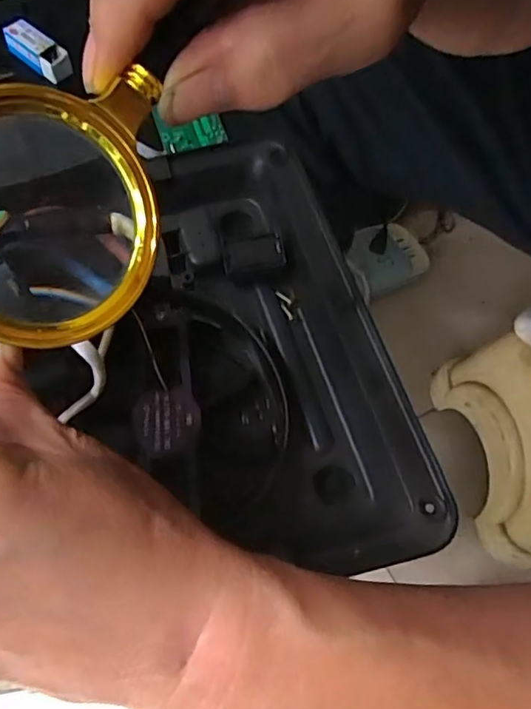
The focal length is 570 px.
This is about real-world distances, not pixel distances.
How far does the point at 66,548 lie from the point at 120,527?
16 millimetres

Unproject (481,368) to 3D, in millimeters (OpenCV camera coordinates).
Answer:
(268, 23, 770)

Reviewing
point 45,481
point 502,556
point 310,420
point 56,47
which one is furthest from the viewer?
point 502,556

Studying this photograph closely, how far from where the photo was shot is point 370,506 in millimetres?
301

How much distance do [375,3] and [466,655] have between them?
0.185 meters

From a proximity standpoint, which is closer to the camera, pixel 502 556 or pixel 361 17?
pixel 361 17

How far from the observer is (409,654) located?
0.163 meters

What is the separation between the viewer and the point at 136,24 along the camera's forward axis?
0.148 m

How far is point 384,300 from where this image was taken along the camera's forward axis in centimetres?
97.5

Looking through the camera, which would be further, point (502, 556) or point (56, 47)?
point (502, 556)

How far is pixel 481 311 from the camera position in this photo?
3.196ft

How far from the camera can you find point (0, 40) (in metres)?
0.489

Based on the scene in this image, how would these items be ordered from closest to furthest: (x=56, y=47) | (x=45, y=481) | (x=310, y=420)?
(x=45, y=481), (x=310, y=420), (x=56, y=47)

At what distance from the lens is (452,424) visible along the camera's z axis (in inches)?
33.75

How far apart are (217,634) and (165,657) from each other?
1.6 cm

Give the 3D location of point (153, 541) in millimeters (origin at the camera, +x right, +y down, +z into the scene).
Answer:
(-33, 54, 156)

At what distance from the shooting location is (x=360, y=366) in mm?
315

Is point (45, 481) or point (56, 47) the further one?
point (56, 47)

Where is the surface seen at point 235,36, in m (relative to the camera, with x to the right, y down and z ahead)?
(-0.010, -0.085, 0.158)

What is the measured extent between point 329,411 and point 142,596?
19.5 centimetres

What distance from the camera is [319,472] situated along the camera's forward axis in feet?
1.016

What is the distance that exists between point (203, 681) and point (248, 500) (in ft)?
0.484
